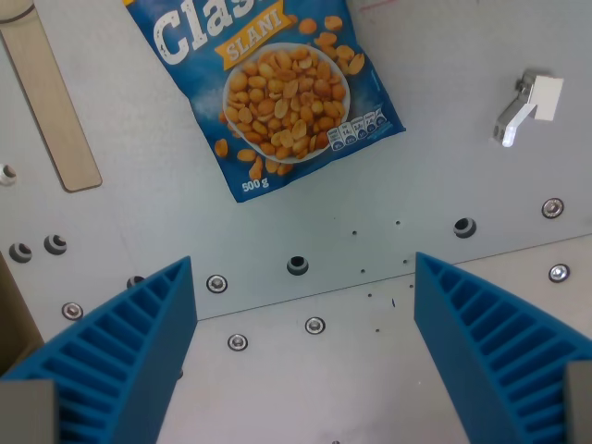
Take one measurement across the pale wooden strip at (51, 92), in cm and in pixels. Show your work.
Physical span ~ 2.4 cm
Opposite edges: (28, 101), (65, 87)
Span in the image = sqrt((65 - 28)**2 + (101 - 87)**2) = 40 px
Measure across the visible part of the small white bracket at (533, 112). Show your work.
Physical span ~ 2.3 cm
Opposite edges: (512, 101), (547, 120)
Span in the image = sqrt((547 - 512)**2 + (120 - 101)**2) = 40 px
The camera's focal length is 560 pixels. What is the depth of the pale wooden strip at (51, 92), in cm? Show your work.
Distance from the camera = focal length * physical span / span in the image = 560 * 2.4 / 40 = 33.6 cm
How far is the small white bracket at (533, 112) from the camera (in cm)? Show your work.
Distance from the camera = focal length * physical span / span in the image = 560 * 2.3 / 40 = 32.2 cm
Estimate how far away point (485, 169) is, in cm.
35.8
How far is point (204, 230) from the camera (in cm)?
37.2
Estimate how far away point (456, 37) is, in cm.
32.3
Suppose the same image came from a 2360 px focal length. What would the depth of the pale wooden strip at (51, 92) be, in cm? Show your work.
Distance from the camera = focal length * physical span / span in the image = 2360 * 2.4 / 40 = 141.6 cm
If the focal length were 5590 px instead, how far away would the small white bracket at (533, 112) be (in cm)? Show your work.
Distance from the camera = focal length * physical span / span in the image = 5590 * 2.3 / 40 = 321.4 cm
